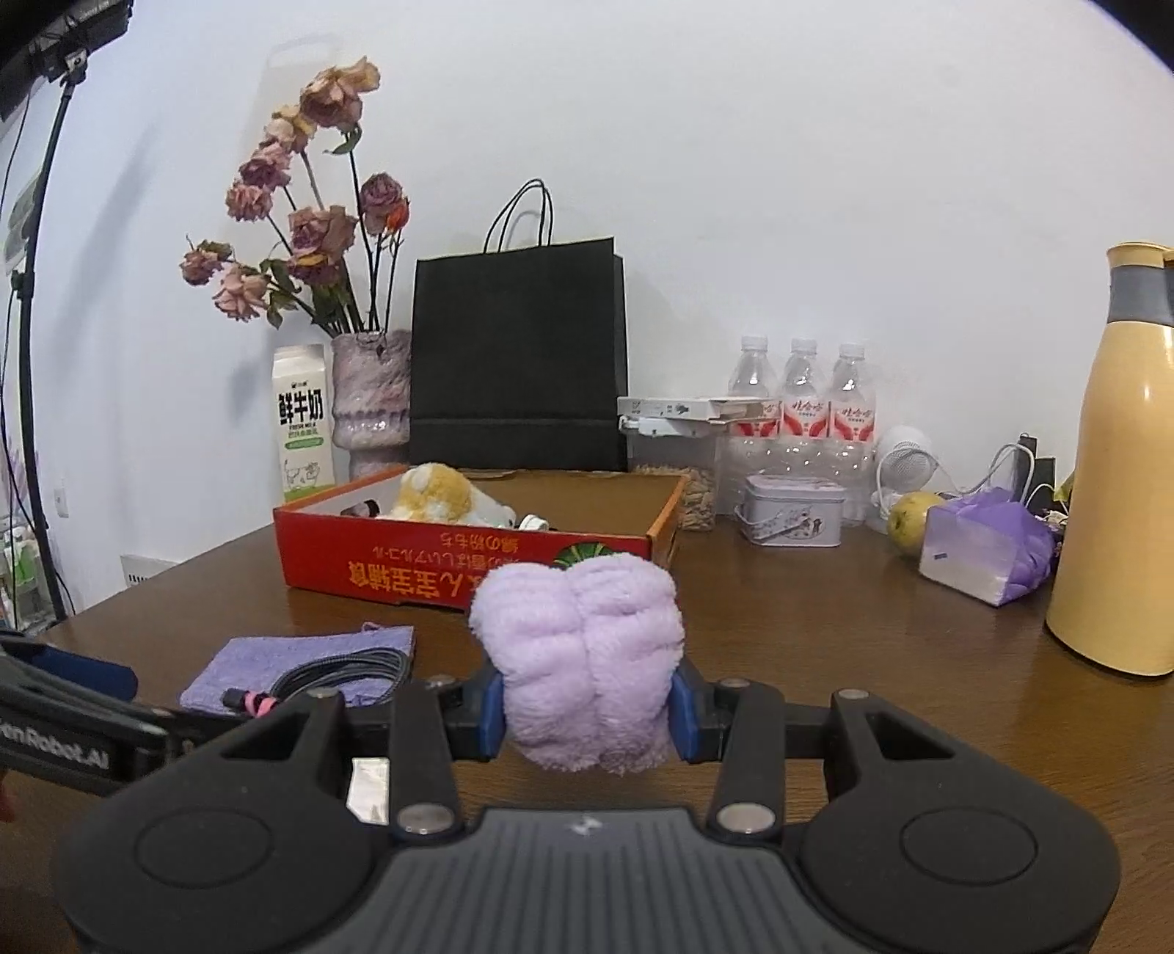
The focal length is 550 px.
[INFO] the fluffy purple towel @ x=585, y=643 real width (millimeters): 42
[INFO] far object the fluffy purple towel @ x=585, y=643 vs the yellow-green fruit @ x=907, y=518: yellow-green fruit
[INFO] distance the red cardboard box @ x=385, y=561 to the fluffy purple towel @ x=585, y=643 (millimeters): 311
